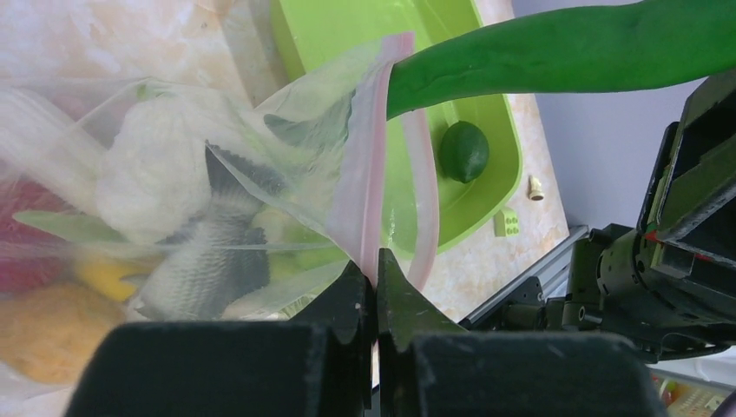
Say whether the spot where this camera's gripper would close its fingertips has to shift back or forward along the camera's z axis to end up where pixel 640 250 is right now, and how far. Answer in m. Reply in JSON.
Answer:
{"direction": "forward", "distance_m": 0.042}

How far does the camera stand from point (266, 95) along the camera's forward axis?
0.400 metres

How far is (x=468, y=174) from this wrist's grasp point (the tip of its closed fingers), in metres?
0.379

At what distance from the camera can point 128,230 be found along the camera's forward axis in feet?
0.932

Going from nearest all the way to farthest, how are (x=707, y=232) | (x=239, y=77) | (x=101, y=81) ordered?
(x=707, y=232), (x=101, y=81), (x=239, y=77)

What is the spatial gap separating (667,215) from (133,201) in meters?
0.319

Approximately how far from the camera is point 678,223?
0.114 metres

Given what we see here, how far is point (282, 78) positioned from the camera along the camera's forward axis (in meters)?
0.412

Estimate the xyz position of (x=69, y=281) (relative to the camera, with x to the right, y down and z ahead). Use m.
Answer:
(-0.242, 0.058, 0.295)

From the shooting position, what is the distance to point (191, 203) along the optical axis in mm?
280

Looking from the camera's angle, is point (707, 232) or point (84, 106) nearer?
point (707, 232)

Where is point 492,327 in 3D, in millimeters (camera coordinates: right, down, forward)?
(181, 181, 572)

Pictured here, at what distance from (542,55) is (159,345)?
0.127 m

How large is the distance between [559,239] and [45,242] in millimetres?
743

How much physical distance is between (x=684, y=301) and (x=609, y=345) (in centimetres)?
18.5

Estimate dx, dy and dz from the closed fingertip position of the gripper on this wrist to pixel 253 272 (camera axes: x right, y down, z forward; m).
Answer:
(-0.092, 0.029, 0.135)

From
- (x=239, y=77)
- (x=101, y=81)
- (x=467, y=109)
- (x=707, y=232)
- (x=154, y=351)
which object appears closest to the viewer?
(x=154, y=351)

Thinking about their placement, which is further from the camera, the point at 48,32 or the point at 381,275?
the point at 48,32

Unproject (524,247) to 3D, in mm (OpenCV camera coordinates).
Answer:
(260, 67, 646)

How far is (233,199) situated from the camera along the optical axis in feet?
0.898

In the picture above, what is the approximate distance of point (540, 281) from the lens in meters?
0.663

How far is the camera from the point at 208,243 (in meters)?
0.281

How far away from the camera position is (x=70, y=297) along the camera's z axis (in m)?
0.295

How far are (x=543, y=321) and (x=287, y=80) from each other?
0.456 metres

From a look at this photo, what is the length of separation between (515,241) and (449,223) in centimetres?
21.4

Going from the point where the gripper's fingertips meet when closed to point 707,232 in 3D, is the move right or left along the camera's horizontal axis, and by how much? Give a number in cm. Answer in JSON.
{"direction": "right", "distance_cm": 10.1}

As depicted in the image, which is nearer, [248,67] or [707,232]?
[707,232]
